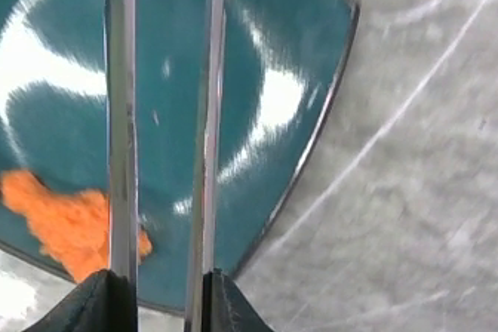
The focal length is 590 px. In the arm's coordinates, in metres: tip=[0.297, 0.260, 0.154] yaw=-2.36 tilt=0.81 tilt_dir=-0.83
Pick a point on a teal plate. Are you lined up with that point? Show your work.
Teal plate: at (288, 40)
Spot straight below the gripper: (161, 236)
Offset right in the picture ~ 0.059 m
Offset up in the picture ~ 0.091 m
Picture right, in the arm's axes = (cos(yaw), sin(yaw)) = (cos(-2.36), sin(-2.36)) = (-0.710, -0.704)
Picture up, in the arm's axes = (-sin(yaw), cos(yaw)) = (0.704, -0.710)
Move = offset right * picture right + offset up * picture up = 0.059 * (-0.710, -0.704) + 0.091 * (0.704, -0.710) = (0.022, -0.106) m
Goal = tip + move = (0.297, 0.260) + (0.022, -0.106) = (0.319, 0.154) m
Length of the move = sqrt(0.022**2 + (-0.106)**2) = 0.108 m
Lined up (within 0.02 m)? 0.108 >= 0.02, so no
